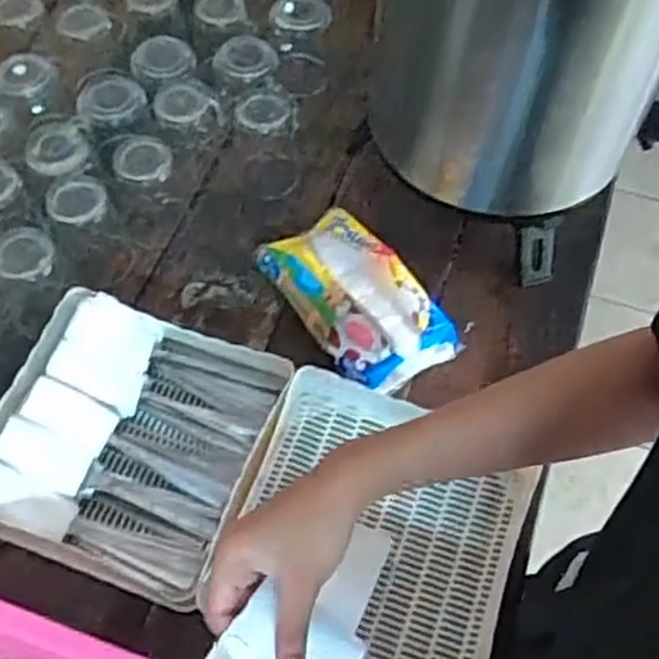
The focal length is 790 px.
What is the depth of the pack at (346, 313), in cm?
73.0
